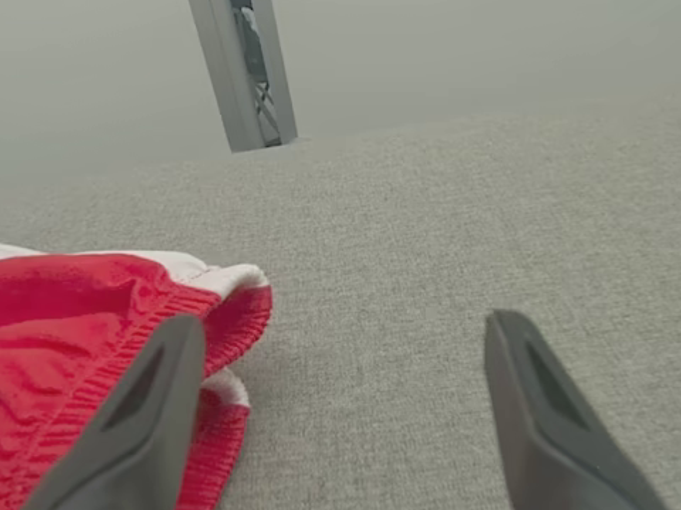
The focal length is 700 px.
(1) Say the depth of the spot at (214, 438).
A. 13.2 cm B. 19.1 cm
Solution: B
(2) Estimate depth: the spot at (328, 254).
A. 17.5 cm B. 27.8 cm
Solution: B
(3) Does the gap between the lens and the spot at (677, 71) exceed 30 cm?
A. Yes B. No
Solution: A
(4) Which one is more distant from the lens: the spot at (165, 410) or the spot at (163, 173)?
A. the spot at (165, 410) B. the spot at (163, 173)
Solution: B
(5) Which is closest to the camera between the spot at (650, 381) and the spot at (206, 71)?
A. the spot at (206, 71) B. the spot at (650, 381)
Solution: B
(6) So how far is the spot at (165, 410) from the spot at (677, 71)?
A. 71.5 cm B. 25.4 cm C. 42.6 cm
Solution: A
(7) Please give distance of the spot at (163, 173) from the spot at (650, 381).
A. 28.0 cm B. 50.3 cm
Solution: A
